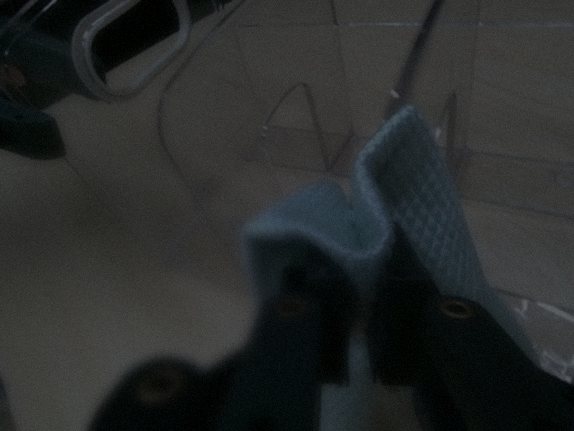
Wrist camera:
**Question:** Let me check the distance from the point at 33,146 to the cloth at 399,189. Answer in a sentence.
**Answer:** The distance of the point at 33,146 from the cloth at 399,189 is about 0.154 meters.

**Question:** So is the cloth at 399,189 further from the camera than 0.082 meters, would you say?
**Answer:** Yes

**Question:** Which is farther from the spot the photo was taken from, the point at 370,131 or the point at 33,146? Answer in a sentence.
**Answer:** Of the point at 370,131 and the point at 33,146, the more distant from the viewpoint is the point at 370,131.

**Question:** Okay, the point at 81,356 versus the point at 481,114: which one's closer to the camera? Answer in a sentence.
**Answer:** Out of the point at 81,356 and the point at 481,114, closest to the camera is the point at 81,356.

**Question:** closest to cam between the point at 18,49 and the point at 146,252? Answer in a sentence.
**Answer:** The point at 18,49 and the point at 146,252 differ in depth, and the closer of them is the point at 18,49.

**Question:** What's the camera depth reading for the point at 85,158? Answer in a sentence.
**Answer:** The estimated depth of the point at 85,158 from the camera is 0.372 meters.

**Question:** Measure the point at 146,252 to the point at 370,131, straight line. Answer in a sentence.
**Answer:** As the crow flies, the point at 146,252 to the point at 370,131 is 0.182 meters.

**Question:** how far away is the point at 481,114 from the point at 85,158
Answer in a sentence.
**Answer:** distance from the point at 85,158 to the point at 481,114 is roughly 0.342 meters

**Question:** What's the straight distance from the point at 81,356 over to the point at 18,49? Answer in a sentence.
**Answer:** A straight line from the point at 81,356 to the point at 18,49 would be 0.165 meters long.

